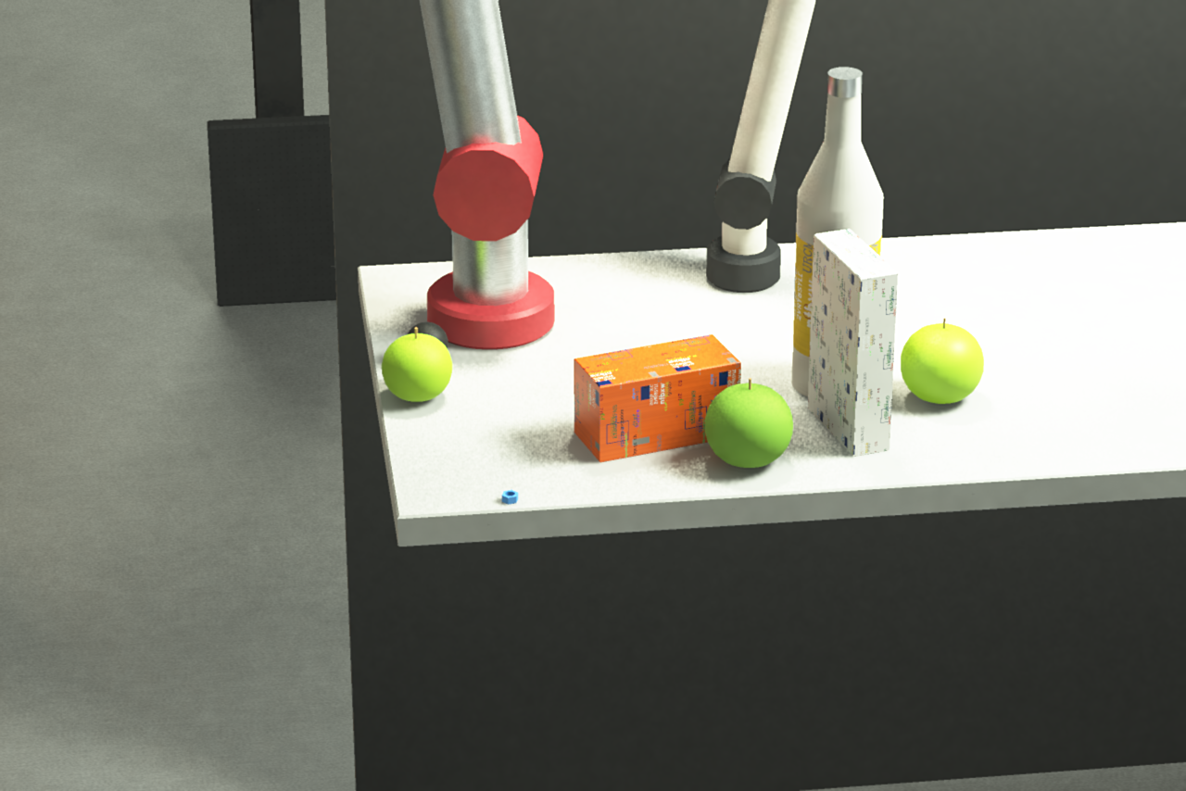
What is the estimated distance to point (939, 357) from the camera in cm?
283.0

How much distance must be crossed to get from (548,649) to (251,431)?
1.092 meters

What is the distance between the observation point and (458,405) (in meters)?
2.869

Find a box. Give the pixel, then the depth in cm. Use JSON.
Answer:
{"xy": [852, 342], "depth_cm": 274.1}

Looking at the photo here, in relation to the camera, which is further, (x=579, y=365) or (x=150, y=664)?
(x=150, y=664)

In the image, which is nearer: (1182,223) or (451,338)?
(451,338)

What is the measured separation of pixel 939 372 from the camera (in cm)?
283.1

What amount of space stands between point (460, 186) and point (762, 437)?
0.394 metres

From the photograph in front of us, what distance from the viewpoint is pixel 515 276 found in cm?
297.2

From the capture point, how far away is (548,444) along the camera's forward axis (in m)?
2.802

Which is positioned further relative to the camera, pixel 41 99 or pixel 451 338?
pixel 41 99

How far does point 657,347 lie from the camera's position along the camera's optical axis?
110.47 inches

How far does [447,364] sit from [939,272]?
55.0cm

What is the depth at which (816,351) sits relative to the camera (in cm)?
282.1

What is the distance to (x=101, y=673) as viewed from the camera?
4.053 m

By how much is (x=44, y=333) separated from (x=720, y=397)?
2.400 metres

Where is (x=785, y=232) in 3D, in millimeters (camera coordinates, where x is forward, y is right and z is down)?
(3483, 210, -179)

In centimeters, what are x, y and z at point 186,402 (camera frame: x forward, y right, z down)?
(473.2, -60.3, 1.0)
